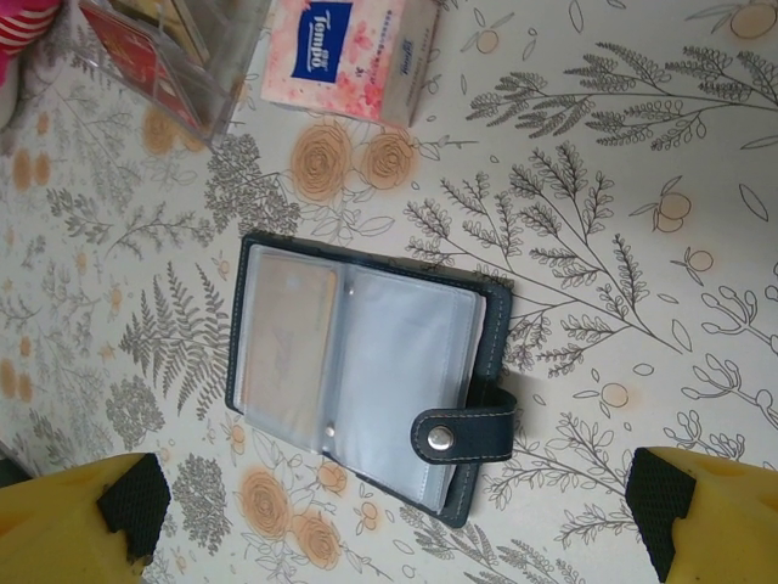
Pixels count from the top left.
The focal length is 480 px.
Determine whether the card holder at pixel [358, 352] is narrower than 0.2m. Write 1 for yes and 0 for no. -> 1
